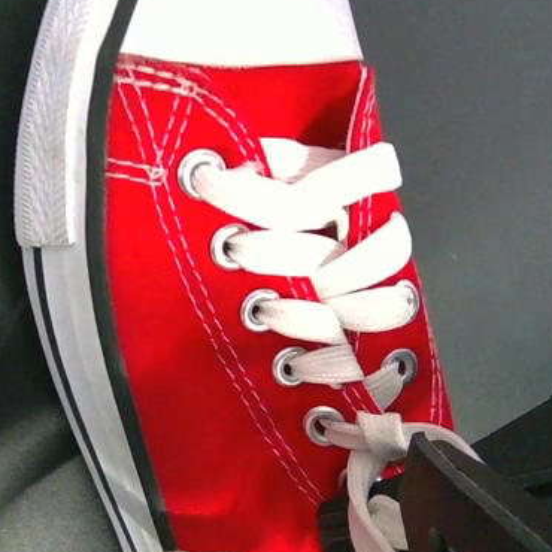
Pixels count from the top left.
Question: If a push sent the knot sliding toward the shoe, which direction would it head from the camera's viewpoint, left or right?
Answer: Left

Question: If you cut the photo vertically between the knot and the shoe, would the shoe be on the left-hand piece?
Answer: Yes

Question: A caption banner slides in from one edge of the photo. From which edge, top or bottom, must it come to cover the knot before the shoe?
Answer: Bottom

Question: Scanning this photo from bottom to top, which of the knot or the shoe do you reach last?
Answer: The shoe

